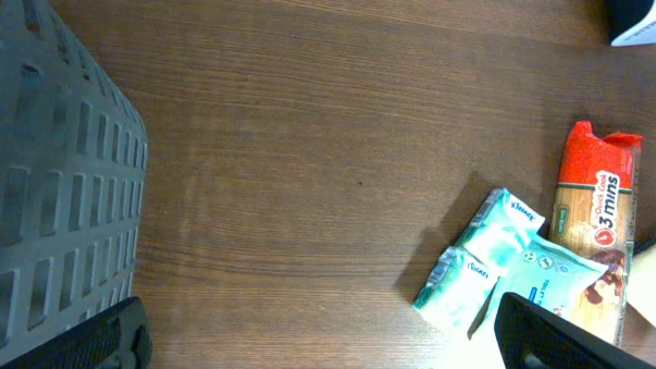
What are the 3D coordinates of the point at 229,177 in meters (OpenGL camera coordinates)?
(-0.095, 0.006, -0.337)

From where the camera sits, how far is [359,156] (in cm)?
36.2

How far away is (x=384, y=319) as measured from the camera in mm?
360

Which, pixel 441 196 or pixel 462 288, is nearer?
pixel 462 288

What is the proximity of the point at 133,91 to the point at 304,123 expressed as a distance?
16.1 centimetres

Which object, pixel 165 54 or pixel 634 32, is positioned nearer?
pixel 165 54

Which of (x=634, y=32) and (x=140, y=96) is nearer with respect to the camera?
(x=140, y=96)

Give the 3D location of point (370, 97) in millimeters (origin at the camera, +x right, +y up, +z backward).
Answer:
(44, 90, -367)

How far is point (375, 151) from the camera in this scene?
1.199 ft

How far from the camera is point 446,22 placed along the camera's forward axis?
38.7 cm

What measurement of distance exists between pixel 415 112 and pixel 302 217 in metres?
0.161

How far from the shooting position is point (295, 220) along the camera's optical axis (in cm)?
34.7

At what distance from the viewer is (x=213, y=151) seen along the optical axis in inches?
13.21

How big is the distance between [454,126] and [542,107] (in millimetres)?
114

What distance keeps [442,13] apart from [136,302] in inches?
15.96

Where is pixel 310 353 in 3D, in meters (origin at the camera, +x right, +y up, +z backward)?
(-0.017, -0.167, -0.345)

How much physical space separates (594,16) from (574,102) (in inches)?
4.25

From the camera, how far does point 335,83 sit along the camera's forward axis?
36.1 centimetres

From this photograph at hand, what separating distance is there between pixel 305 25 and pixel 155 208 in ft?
0.756

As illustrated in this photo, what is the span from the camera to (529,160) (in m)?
0.399

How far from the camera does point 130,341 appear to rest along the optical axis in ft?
0.287
